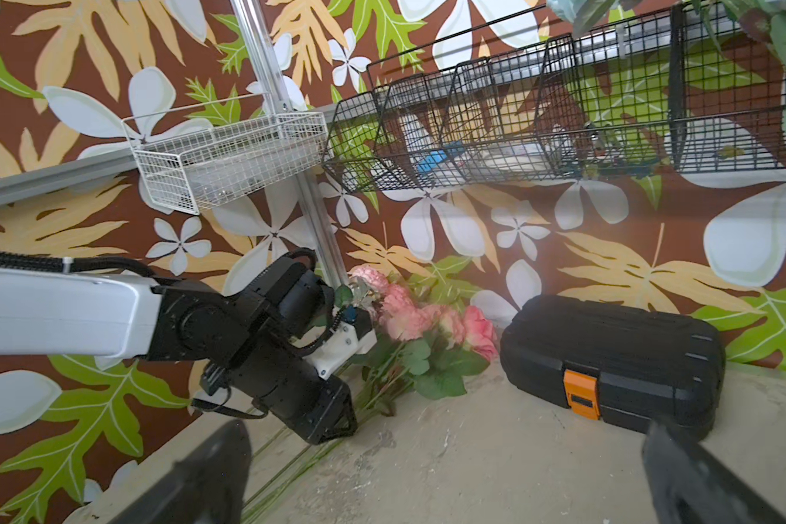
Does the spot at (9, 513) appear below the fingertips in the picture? Yes.
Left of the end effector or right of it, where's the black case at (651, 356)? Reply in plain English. Aligning the TCP with the black case at (651, 356) requires a shift to the right.
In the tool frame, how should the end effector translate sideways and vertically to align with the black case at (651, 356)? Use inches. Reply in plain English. The alignment correction needed for the black case at (651, 356) in the tool frame is 9.0 inches right and 9.5 inches down.
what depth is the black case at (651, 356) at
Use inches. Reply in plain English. Seen from the camera, the black case at (651, 356) lies at a depth of 17.3 inches.
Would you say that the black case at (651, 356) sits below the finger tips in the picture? No.
